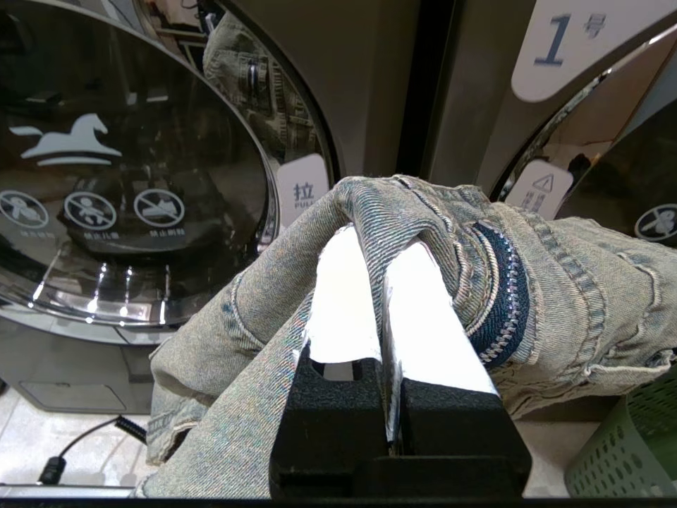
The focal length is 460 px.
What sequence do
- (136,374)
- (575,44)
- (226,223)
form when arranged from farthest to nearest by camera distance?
1. (136,374)
2. (226,223)
3. (575,44)

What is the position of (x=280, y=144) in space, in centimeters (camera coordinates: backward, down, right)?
(-45.0, -10.6, -5.7)

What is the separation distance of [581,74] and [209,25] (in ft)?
0.997

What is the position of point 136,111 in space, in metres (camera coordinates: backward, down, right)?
(-0.427, -0.133, -0.189)

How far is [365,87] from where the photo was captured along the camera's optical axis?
0.414 metres

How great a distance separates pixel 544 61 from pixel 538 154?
0.094 meters

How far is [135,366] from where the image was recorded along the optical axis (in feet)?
2.445

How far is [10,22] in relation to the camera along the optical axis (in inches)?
14.11

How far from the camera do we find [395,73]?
16.53 inches

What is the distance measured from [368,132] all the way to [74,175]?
30.3cm

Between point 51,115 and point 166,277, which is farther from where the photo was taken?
point 166,277

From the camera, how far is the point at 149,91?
0.412 m

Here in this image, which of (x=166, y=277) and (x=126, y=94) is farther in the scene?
(x=166, y=277)

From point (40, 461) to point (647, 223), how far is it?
1.049 meters

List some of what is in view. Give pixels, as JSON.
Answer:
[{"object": "black cable", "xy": [53, 470]}]

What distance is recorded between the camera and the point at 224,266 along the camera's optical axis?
584mm

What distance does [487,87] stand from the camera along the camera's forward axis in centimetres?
39.8

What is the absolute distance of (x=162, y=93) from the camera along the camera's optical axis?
1.359 feet
